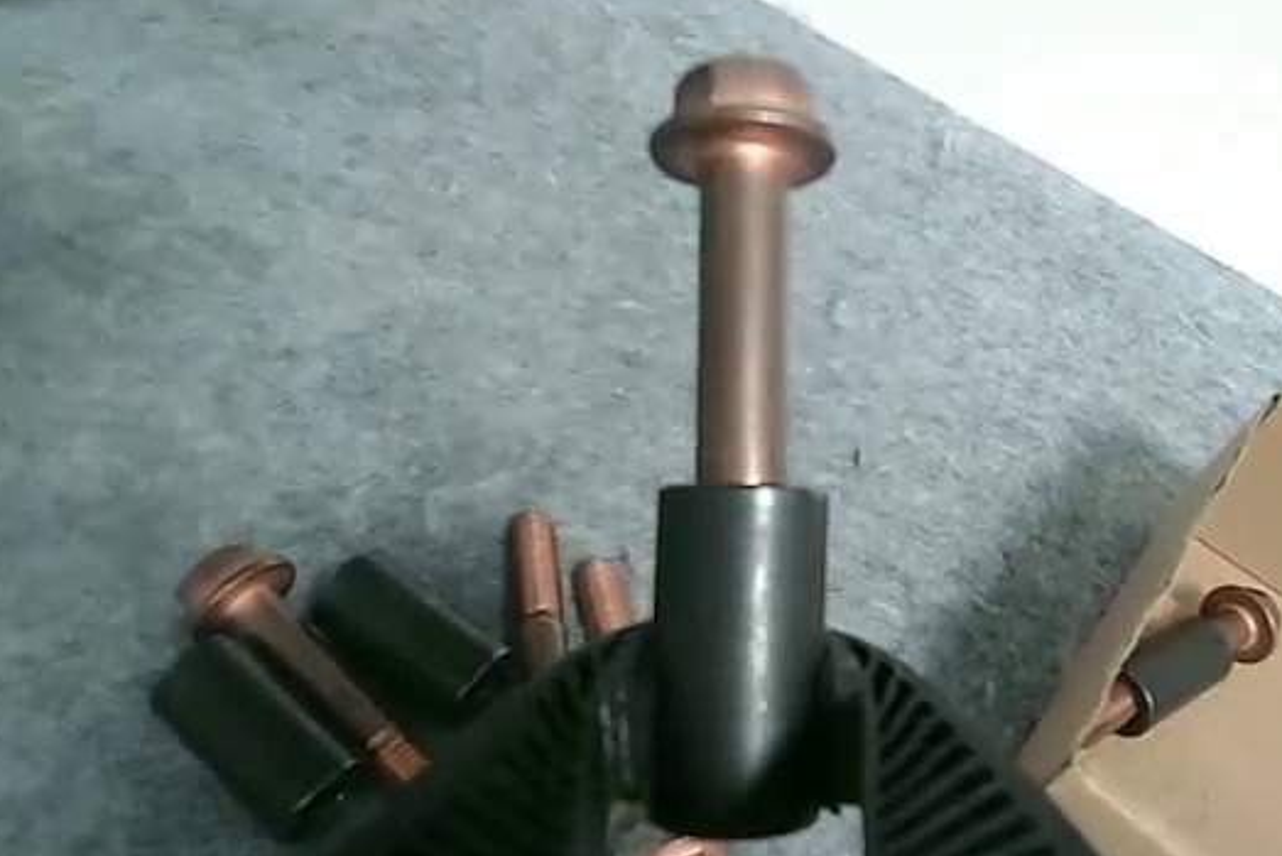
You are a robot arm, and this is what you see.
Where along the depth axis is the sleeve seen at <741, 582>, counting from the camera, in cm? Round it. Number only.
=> 11
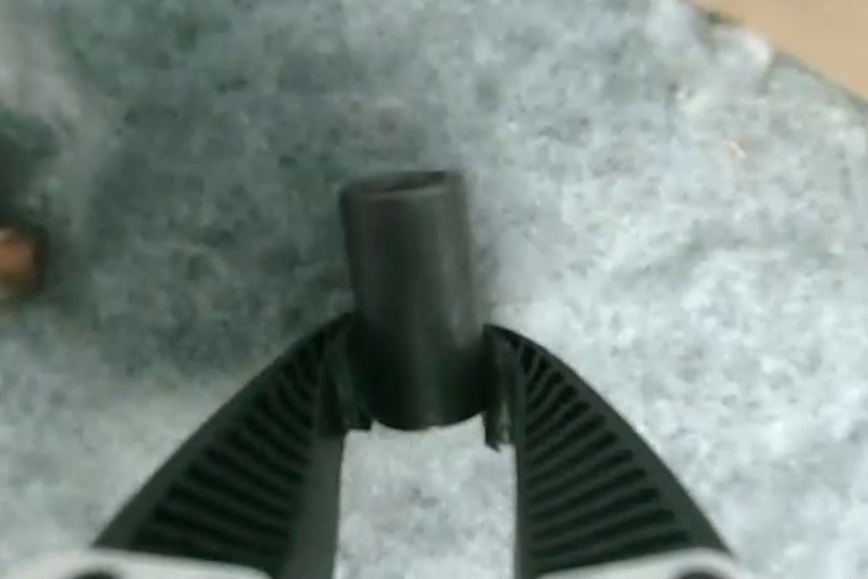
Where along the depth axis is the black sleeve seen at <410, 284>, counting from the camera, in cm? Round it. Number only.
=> 10
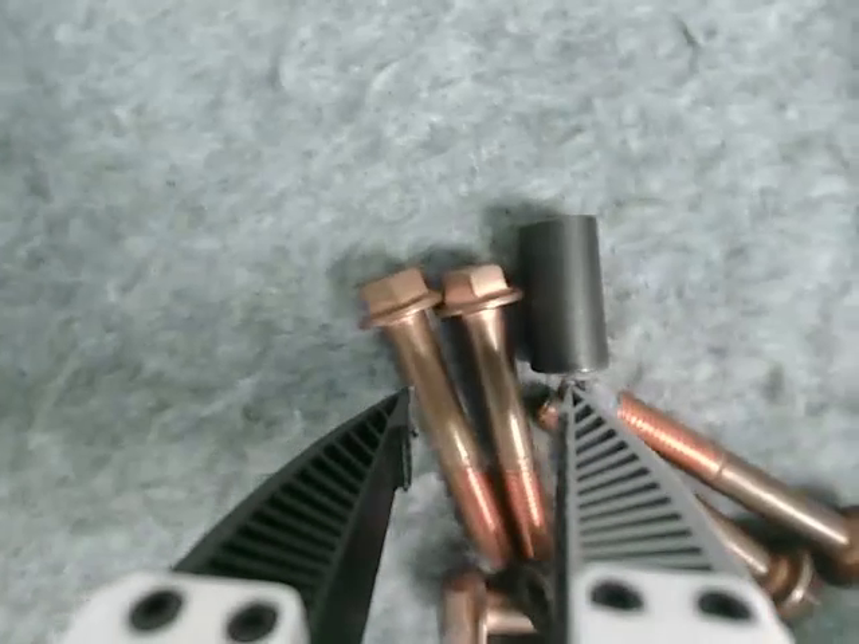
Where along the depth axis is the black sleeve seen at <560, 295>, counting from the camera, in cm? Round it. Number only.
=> 13
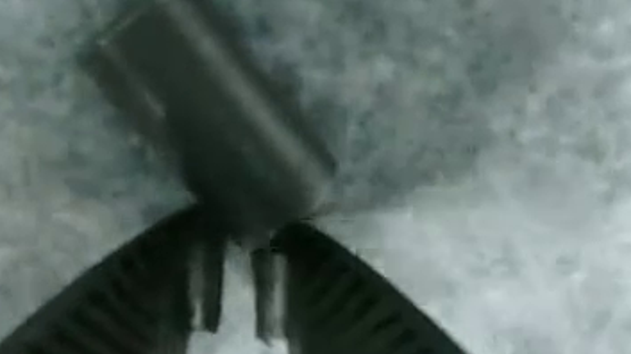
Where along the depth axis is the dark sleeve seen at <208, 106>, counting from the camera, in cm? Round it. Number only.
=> 11
